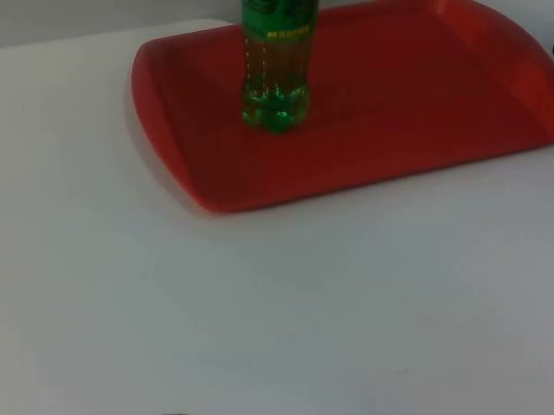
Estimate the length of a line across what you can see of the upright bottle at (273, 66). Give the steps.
Physical size ≈ 5.4 cm
Endpoints: (245, 66), (308, 66)
Size in the image = 308 − 245 = 63 px
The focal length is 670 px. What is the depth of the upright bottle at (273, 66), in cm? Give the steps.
Distance = focal length × physical size / size in the image = 670 × 5.4 / 63 = 57.4 cm
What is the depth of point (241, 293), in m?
0.50
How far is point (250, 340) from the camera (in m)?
0.47
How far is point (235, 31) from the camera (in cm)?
70.8
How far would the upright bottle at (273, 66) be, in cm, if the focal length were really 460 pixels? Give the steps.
Distance = focal length × physical size / size in the image = 460 × 5.4 / 63 = 39.4 cm
